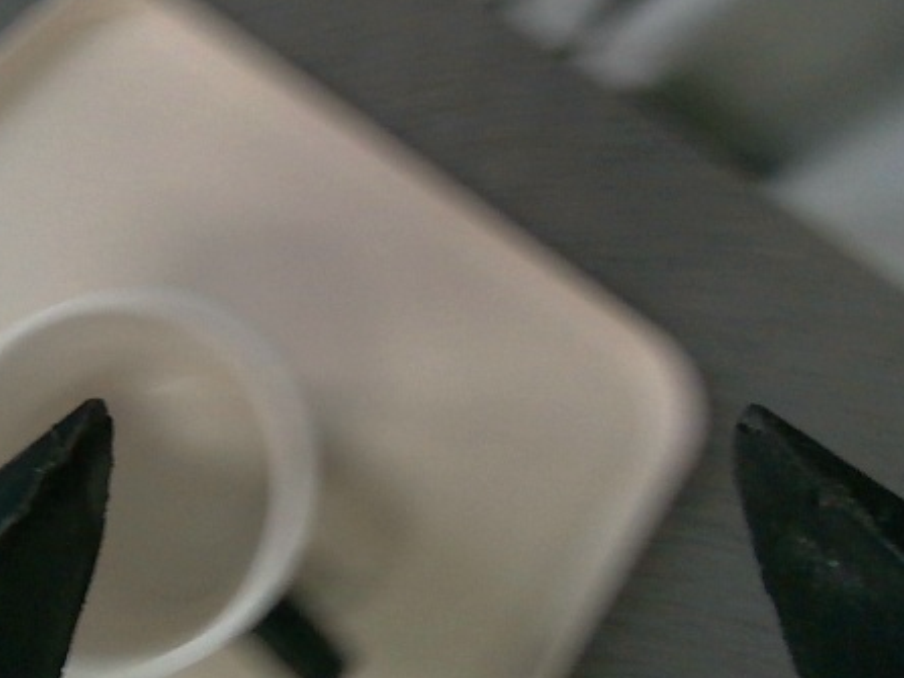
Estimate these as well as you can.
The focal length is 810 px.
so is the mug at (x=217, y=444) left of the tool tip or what Yep.
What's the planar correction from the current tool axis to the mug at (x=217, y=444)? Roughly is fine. Left by 6 centimeters, then down by 13 centimeters.
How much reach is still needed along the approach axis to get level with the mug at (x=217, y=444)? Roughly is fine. 14 centimeters.
